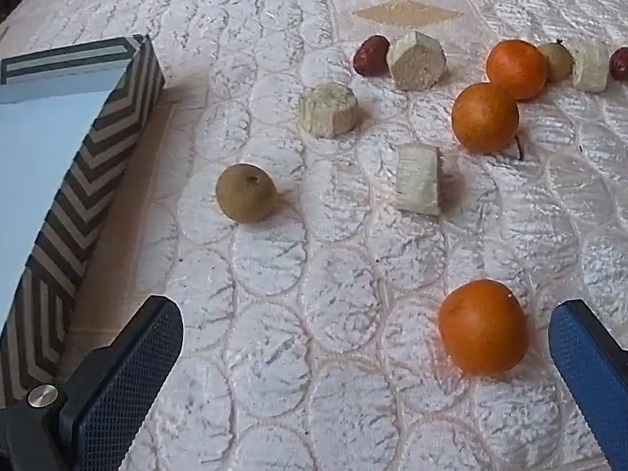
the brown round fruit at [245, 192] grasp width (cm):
2.4
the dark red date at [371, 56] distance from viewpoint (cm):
24.0
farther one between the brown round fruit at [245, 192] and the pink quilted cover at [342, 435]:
brown round fruit
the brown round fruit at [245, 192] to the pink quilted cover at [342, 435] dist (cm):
9.7
